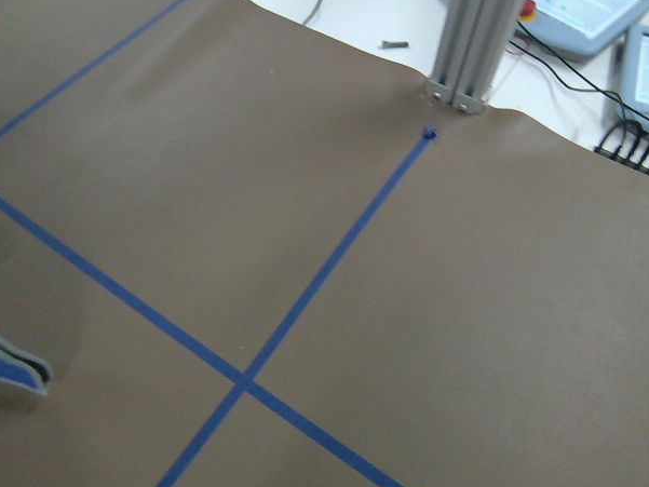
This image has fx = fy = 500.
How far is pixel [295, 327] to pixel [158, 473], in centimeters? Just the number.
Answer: 15.2
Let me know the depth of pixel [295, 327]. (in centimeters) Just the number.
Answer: 43.4
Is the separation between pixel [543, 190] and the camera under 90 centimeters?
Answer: yes
